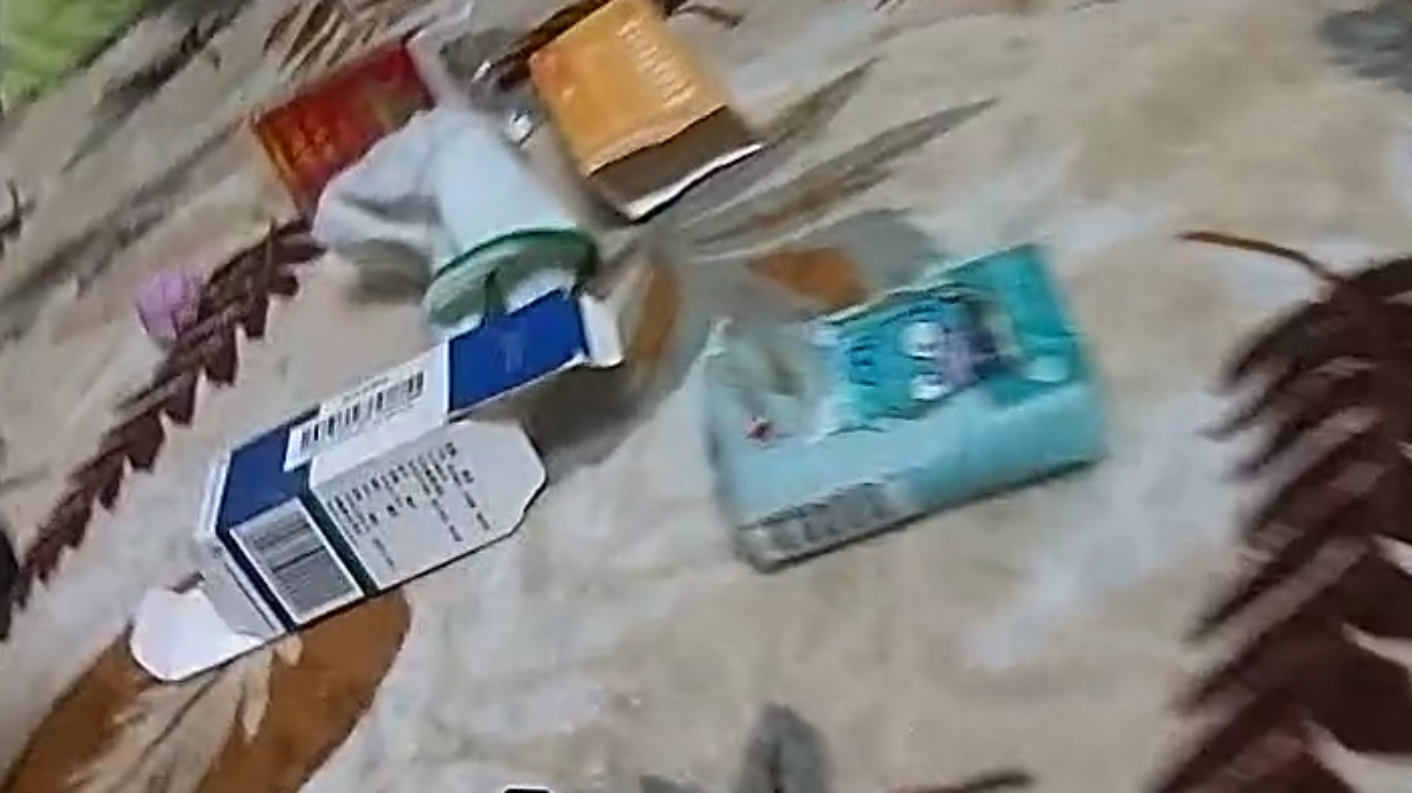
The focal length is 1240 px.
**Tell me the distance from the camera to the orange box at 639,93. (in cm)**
35.6 centimeters

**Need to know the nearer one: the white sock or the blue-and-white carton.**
the blue-and-white carton

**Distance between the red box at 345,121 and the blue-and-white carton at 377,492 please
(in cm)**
18.4 centimeters

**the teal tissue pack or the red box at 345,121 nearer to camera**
the teal tissue pack

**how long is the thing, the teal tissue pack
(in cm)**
7.9 centimeters

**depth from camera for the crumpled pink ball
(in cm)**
40.1 centimeters

